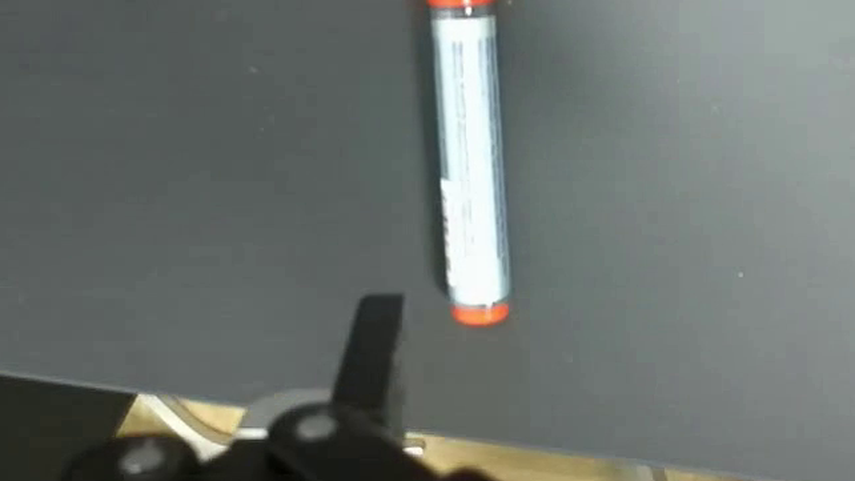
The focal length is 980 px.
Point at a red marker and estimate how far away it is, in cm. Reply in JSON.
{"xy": [472, 147], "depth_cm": 27.1}
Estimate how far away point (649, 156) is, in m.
0.289
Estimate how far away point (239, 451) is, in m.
0.118
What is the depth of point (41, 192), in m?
0.285
